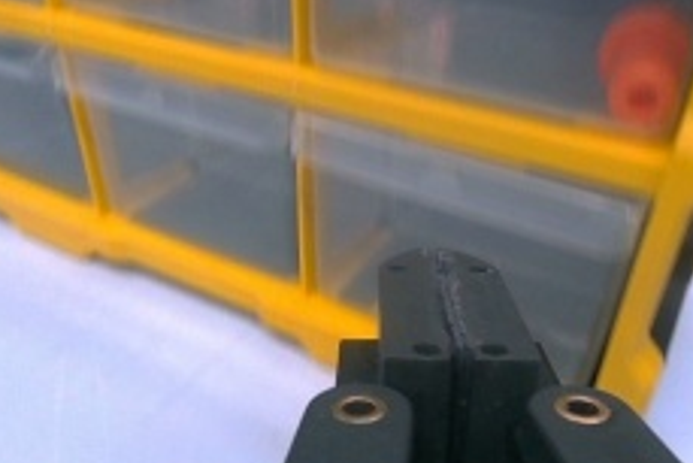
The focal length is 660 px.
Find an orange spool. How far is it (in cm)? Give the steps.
Pixel: (646, 40)
Endpoints: (631, 122), (653, 3)
Size in pixels = √((653 − 631)² + (122 − 3)²) = 121 px
Actual size ≈ 3.0 cm
Depth = focal length × actual size ÷ size in pixels = 660 × 3.0 ÷ 121 = 16.4 cm
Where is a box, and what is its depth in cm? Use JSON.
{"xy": [246, 107], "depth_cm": 23.3}
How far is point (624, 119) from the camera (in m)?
0.179
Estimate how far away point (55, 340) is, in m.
0.286
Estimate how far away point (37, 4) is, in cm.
26.8
